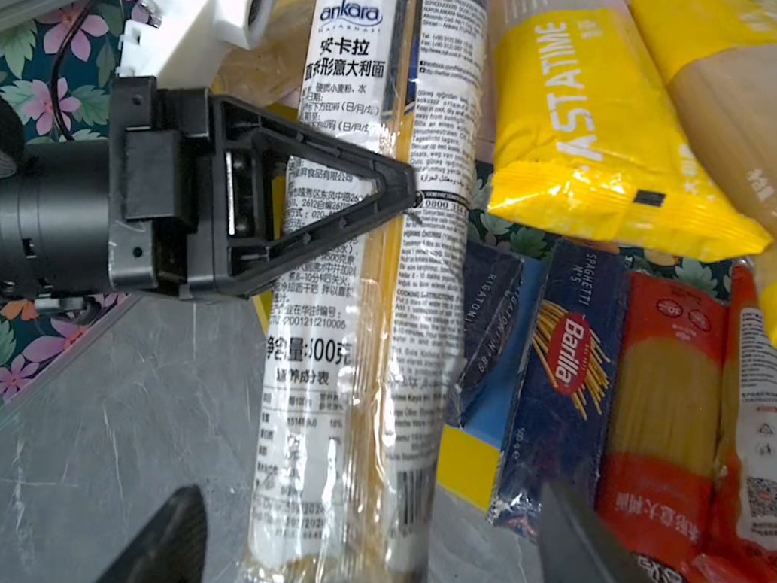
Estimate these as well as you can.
Taking x to grow rightward, would the offset dx = x_centre - x_object for the spaghetti box near (566, 362) be positive or negative?

negative

Is the spaghetti box near (566, 362)'s pixel x-coordinate greater than half the image width?

yes

